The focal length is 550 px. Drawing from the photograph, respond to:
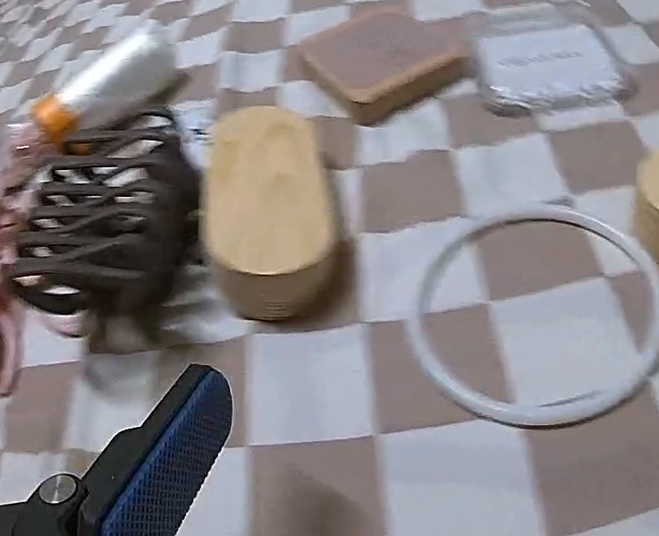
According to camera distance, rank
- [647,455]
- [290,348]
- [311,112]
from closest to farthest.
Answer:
[647,455] < [290,348] < [311,112]

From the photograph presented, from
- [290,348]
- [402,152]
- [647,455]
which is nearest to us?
[647,455]

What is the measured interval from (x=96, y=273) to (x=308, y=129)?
0.331 ft

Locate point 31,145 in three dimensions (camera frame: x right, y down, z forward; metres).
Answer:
(-0.181, -0.065, 0.289)

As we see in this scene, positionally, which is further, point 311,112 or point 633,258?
point 311,112

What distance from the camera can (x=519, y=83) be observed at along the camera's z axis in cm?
22.6

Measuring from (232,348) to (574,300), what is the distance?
0.112 metres

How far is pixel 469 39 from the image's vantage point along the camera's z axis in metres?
0.259

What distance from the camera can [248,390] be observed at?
0.565ft

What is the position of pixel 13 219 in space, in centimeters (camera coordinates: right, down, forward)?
(-15.8, -1.9, 24.0)

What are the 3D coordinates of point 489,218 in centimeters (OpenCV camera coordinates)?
(5.6, -1.7, 18.8)

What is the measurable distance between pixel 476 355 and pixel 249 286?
0.238 feet

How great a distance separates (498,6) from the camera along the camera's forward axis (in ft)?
0.911

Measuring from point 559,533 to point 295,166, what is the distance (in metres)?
0.148

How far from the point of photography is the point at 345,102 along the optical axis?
243 millimetres

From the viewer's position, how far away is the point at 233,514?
148mm

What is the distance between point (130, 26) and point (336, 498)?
379mm

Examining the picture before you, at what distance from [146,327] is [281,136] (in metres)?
0.089

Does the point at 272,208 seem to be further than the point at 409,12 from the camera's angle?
No

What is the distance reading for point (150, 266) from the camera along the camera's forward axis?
0.561 feet

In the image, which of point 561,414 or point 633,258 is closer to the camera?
point 561,414

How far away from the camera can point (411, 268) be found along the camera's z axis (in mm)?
185

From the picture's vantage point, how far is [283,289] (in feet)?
0.567
